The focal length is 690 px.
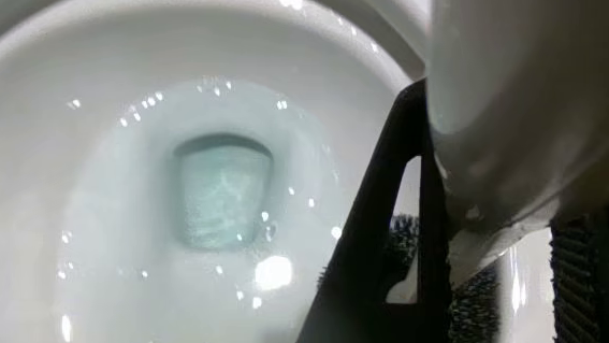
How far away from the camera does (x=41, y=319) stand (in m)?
0.416

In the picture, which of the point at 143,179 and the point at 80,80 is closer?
the point at 80,80

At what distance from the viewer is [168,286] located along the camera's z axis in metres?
0.466

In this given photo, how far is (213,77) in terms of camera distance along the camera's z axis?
43.8 cm

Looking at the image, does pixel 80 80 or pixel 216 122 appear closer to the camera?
pixel 80 80

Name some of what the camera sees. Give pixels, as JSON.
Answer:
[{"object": "toilet brush", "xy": [554, 17]}]

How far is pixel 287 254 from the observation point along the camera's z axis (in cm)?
46.9

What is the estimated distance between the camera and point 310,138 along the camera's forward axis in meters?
0.457

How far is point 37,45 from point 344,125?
170mm

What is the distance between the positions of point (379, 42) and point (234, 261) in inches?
7.34

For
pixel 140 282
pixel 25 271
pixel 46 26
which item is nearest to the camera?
pixel 46 26

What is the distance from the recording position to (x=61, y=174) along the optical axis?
0.427 m

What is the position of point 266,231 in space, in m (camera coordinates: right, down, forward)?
(-0.023, 0.040, 0.484)

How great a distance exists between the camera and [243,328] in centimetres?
45.9

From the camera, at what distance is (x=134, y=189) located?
465mm

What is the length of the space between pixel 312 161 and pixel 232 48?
0.304 feet

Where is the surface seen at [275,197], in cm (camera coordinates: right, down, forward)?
(-1.8, 1.7, 48.6)

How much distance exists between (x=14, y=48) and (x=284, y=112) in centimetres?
15.7
